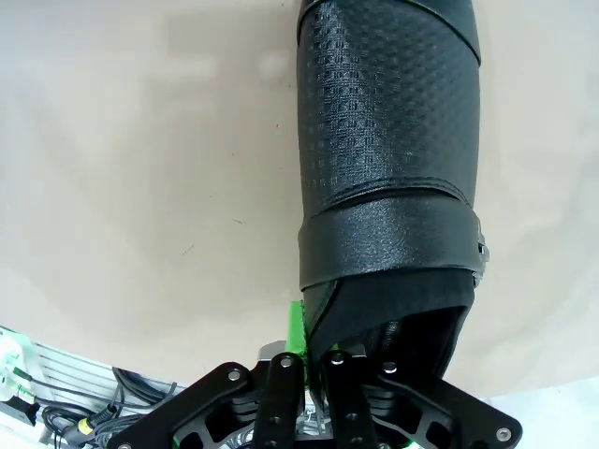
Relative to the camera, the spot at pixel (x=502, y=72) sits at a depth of 0.150 m.
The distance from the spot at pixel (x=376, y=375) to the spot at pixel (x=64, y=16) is 0.215 m.
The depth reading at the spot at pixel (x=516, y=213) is 0.193 m.
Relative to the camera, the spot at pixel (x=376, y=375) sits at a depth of 0.097 m.
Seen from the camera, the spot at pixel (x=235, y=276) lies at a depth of 0.198 m.
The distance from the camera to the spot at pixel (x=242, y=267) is 0.195 m.
